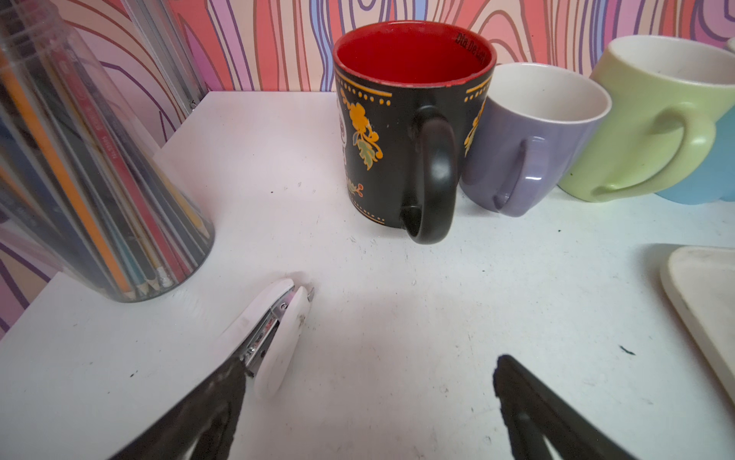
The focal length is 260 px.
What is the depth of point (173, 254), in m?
0.180
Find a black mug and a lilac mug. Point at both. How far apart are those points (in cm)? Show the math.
Black mug: at (412, 69), depth ~ 21.5 cm
Lilac mug: at (547, 107), depth ~ 21.6 cm
Difference in the image plane ~ 11.8 cm
Depth difference = 21.6 - 21.5 = 0.1 cm
Distance = sqrt(difference in the image plane**2 + depth difference**2) = sqrt(11.8**2 + 0.1**2) = 11.8 cm
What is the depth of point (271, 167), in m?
0.271
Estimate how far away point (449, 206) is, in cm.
12.8
